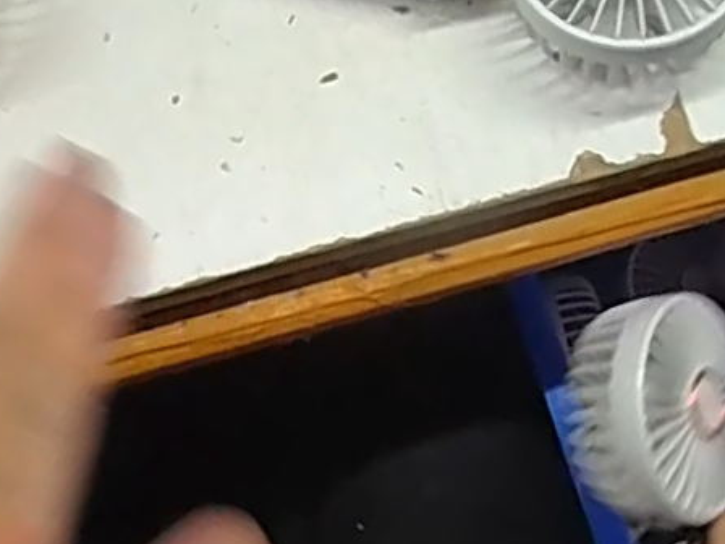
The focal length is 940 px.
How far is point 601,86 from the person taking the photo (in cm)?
34.4

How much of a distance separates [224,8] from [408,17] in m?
0.073

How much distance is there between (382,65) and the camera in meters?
0.353

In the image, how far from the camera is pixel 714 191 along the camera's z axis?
35.1cm

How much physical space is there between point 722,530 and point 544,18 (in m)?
0.209

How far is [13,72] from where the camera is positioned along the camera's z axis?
371mm

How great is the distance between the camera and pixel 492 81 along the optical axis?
0.350 metres

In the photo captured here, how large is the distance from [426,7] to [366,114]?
2.00 inches

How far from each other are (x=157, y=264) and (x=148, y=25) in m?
0.099

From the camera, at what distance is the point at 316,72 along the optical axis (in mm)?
356

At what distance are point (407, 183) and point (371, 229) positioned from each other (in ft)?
0.070

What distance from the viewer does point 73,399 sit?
0.221m

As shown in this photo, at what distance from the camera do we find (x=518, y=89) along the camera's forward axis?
0.348 m

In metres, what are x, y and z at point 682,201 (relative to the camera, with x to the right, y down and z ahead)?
(0.124, -0.027, 0.353)

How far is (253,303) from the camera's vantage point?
36.0cm

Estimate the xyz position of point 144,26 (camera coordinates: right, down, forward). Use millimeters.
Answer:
(-85, -96, 369)

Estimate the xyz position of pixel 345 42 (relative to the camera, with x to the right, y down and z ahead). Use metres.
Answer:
(-0.007, -0.088, 0.357)

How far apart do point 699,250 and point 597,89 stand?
0.892 feet
